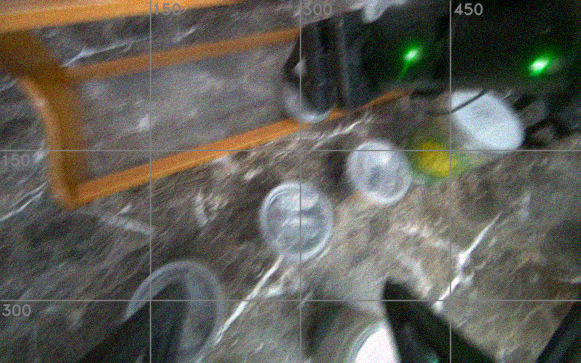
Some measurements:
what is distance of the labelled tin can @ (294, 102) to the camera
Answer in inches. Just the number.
10.4
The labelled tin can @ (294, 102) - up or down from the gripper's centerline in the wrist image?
up
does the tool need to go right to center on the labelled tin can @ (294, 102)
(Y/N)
Y.
